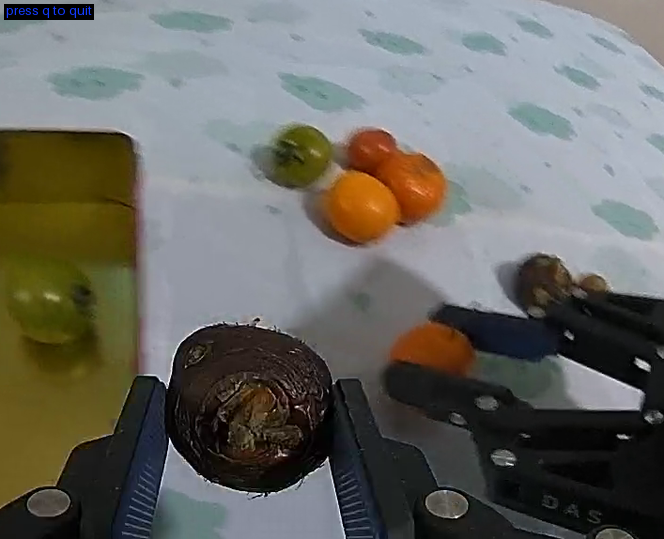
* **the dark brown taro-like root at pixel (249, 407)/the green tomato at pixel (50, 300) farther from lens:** The green tomato
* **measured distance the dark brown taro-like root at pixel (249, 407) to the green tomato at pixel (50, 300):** 15 cm
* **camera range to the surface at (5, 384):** 21 cm
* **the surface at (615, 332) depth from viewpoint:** 22 cm
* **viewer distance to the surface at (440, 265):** 33 cm
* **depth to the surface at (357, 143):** 35 cm
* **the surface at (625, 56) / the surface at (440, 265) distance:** 61 cm
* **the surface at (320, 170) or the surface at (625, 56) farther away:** The surface at (625, 56)
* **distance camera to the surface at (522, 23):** 67 cm
